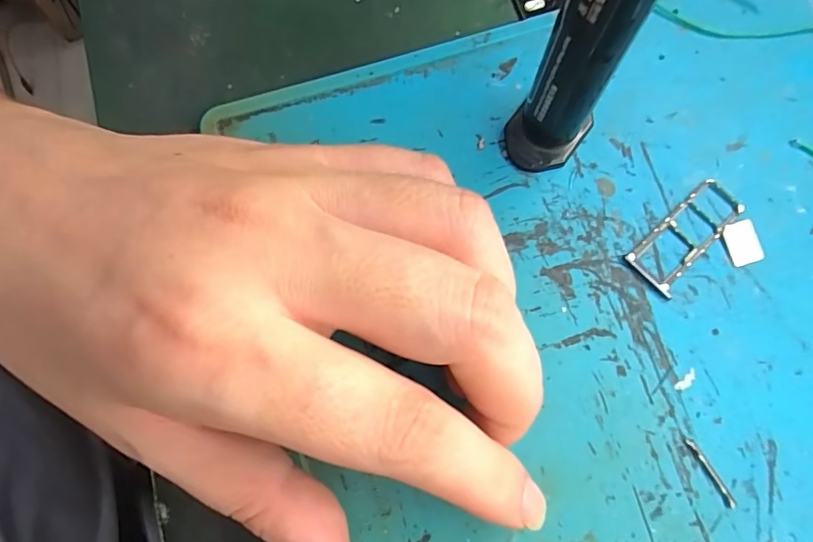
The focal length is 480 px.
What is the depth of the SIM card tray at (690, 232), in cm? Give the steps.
Edge pixels: (725, 190), (643, 281)
Physical size ≈ 3.6 cm
Apparent size = √((725 − 643)² + (281 − 190)²) = 122 px
Distance from the camera = focal length × physical size / apparent size = 480 × 3.6 / 122 = 14.2 cm
